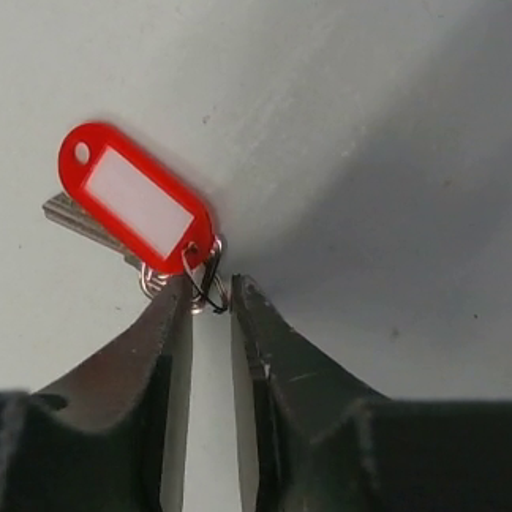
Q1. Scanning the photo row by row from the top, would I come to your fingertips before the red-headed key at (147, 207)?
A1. no

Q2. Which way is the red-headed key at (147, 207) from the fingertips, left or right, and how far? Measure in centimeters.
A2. 1.6 centimeters to the left

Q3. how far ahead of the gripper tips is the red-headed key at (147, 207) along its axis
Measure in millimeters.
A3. 19 millimeters

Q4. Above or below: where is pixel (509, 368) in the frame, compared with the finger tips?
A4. below

